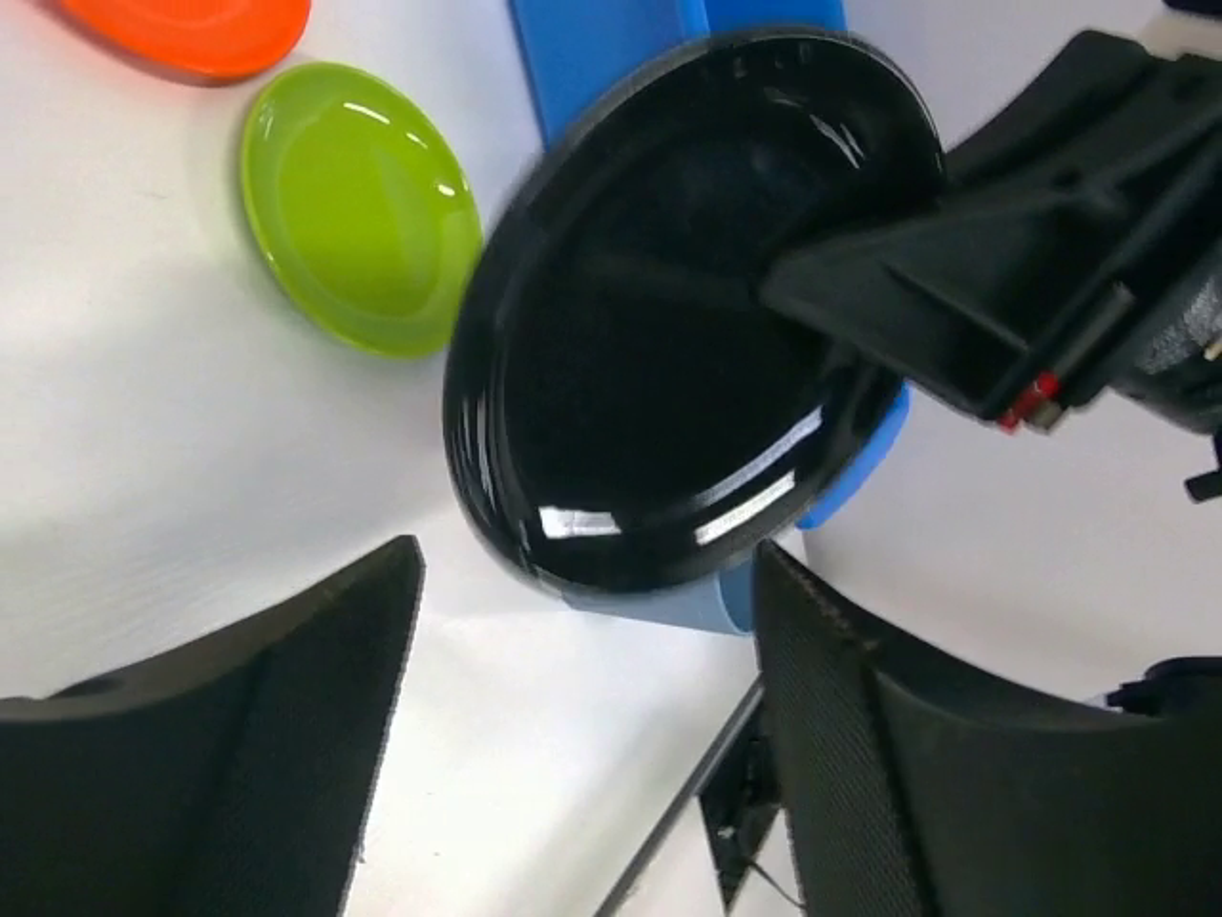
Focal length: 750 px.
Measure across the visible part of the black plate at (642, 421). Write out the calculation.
True size: about 14.4 cm
Opposite edges: (629, 591), (741, 35)
Size in pixels = sqrt((741 - 629)^2 + (591 - 35)^2) = 567 px
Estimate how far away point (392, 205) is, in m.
0.409
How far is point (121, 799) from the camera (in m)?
0.060
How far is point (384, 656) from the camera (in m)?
0.128
